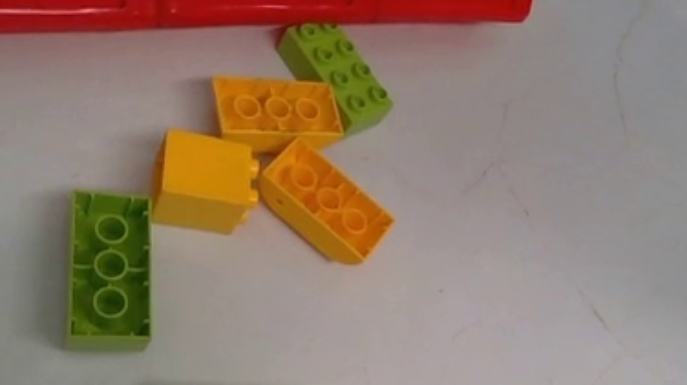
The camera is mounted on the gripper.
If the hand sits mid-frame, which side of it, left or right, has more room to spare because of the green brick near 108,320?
Right

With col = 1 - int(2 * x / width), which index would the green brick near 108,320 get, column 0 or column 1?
Column 1

